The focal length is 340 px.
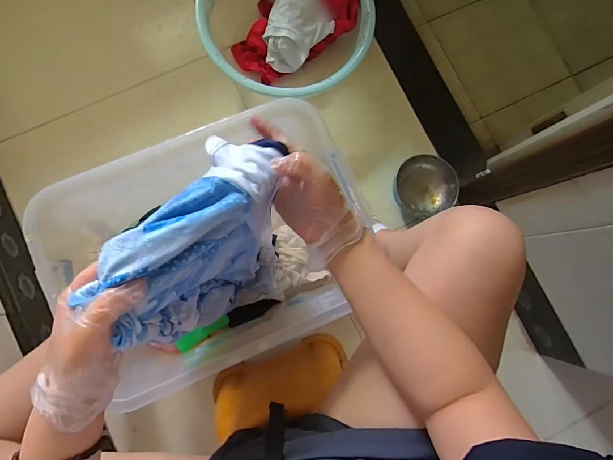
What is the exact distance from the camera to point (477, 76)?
857 mm

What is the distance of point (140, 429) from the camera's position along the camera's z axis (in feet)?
2.429

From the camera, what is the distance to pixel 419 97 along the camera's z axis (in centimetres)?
93.7

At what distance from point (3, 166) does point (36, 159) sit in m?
0.099

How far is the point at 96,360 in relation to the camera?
0.891 ft

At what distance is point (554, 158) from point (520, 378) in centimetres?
63.5

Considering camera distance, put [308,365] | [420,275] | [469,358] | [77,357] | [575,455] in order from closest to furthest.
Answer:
[575,455] → [77,357] → [469,358] → [420,275] → [308,365]

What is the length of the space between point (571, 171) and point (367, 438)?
1.624ft

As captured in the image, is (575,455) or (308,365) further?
(308,365)

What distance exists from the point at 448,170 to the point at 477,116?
20.6 cm

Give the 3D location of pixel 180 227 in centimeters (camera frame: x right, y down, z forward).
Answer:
(-10.9, -0.2, 29.5)

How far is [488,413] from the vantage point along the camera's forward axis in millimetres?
283

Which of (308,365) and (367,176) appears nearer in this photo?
(308,365)

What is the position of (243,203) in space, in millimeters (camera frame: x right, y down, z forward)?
(-58, -24, 314)

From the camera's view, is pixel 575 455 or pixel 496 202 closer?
pixel 575 455

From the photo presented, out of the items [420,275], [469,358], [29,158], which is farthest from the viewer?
[29,158]

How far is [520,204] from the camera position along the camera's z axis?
65.0cm

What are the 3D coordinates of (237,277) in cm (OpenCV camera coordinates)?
(-12.0, 8.2, 58.7)

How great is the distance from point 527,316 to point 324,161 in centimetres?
62.2

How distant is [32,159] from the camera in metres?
0.756

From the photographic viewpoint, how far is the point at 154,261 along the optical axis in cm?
28.9

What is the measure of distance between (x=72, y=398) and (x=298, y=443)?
0.251 metres

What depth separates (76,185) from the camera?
51.5 centimetres
